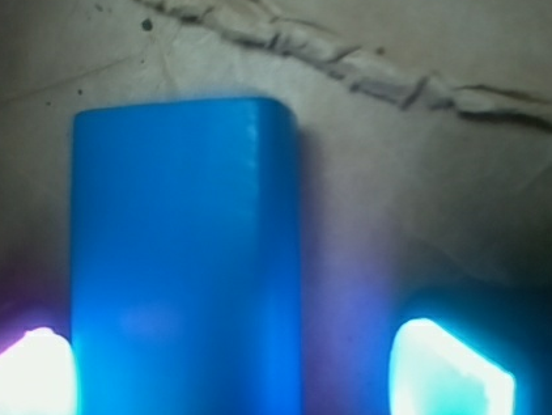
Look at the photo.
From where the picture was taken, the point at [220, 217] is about 6.7 cm away.
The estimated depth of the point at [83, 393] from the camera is 6.9 cm.
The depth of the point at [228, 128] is 6.7 cm.
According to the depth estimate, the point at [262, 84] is 8.2 cm from the camera.
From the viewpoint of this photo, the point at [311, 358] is 8.5 cm away.
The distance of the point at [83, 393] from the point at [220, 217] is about 3.7 cm.
